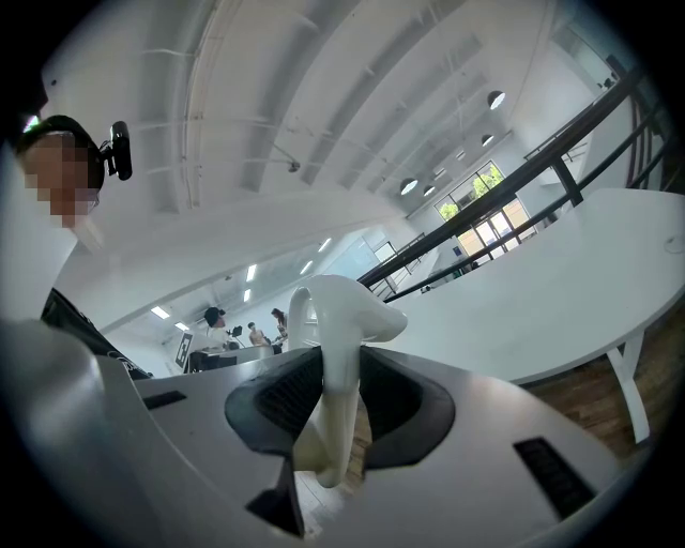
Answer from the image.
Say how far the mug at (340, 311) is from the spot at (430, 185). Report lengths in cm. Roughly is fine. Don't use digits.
Six hundred twenty-six centimetres
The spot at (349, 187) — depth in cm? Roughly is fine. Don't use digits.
Four hundred sixteen centimetres
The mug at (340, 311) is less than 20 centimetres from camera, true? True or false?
True
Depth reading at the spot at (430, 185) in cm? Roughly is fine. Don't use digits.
Four hundred seventy-five centimetres
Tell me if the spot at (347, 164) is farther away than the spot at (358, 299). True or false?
True
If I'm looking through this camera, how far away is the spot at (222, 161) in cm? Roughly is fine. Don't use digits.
One hundred sixty-six centimetres
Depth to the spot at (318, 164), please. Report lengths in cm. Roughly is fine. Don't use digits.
Two hundred eighty-six centimetres
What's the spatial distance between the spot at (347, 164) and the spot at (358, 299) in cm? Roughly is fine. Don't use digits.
Four hundred twenty-six centimetres
